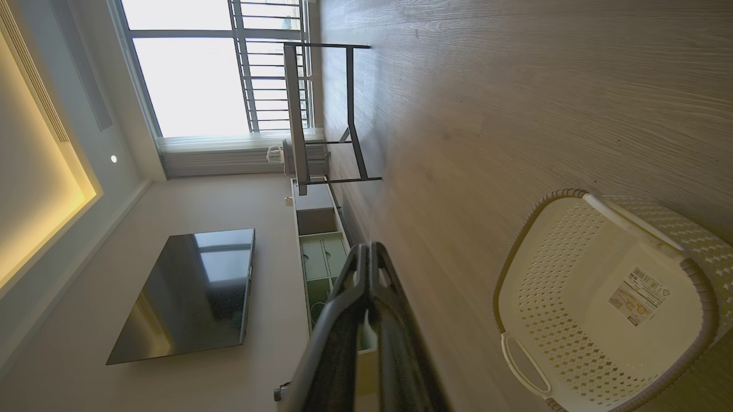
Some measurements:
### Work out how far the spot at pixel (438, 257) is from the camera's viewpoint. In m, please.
1.080 meters.

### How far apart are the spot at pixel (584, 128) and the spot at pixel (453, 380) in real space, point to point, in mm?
951 millimeters.

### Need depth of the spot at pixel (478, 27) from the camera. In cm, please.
75.4 centimeters.

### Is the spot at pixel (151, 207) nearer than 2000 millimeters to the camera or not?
No.

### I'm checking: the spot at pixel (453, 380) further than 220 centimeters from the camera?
No.

